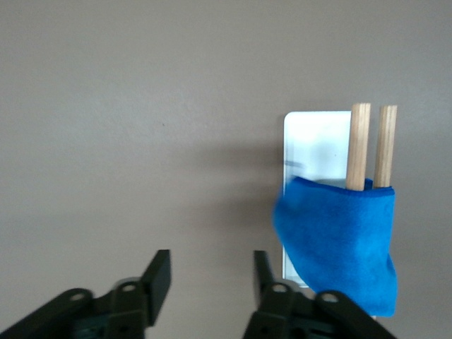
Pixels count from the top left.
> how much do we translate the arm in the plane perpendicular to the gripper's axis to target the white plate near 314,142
right by 12.4 cm, up by 8.5 cm
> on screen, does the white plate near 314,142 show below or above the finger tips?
above
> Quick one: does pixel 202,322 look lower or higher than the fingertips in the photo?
lower
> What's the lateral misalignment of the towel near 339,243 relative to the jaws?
right by 11.2 cm
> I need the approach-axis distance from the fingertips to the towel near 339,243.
8.4 cm
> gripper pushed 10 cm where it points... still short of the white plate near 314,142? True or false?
true
